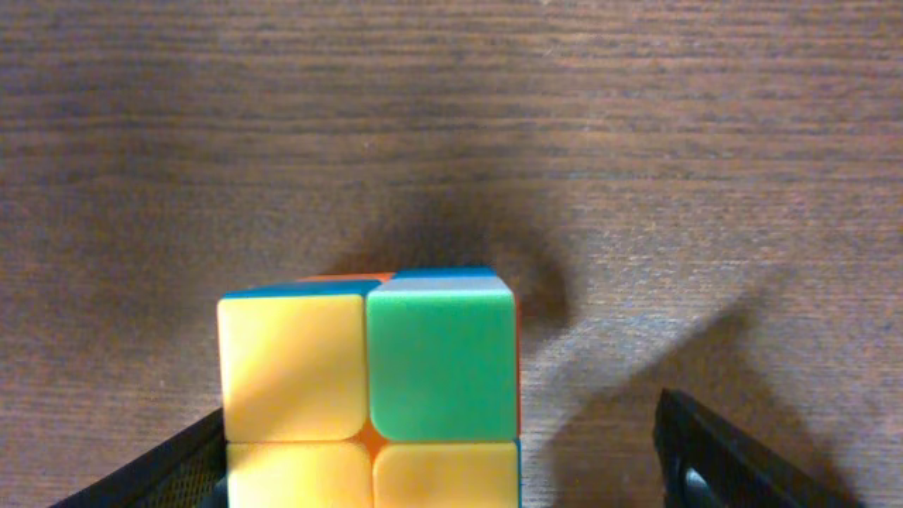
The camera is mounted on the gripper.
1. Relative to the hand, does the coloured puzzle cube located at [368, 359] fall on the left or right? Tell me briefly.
For the coloured puzzle cube located at [368, 359], it's left.
